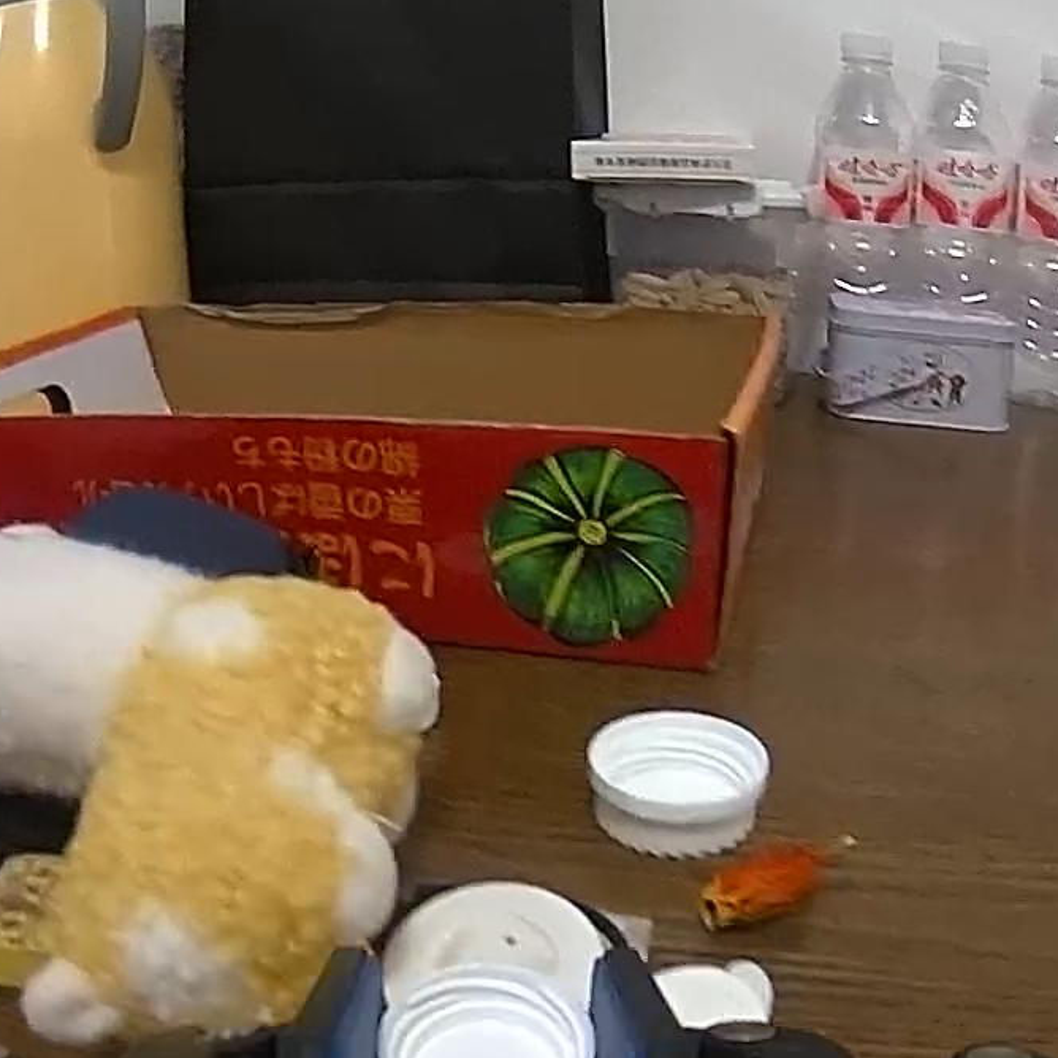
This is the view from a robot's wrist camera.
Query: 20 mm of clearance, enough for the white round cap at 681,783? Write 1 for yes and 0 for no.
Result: 0
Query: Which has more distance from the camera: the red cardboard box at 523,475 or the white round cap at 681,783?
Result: red cardboard box
